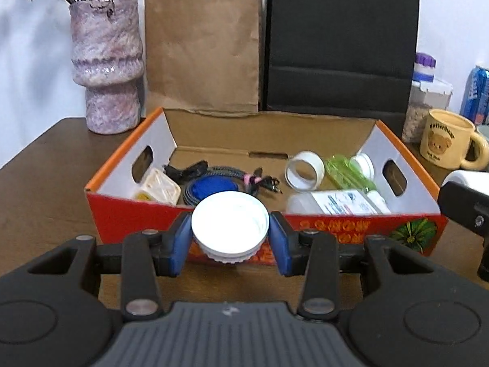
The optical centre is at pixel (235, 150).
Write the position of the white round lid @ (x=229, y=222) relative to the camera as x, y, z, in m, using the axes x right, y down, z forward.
(-0.001, 0.036, 0.138)

